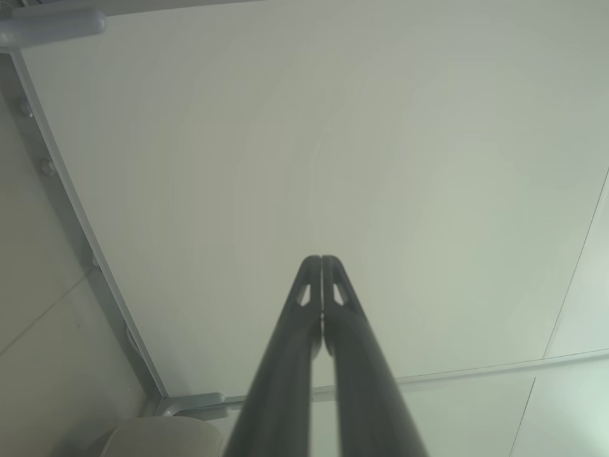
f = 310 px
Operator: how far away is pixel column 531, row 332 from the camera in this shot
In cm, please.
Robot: 85.9 cm
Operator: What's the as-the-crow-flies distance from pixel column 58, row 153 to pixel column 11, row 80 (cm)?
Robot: 17.9 cm
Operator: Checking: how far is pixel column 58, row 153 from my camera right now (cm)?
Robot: 64.6 cm
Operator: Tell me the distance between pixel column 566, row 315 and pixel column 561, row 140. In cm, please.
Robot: 53.5 cm
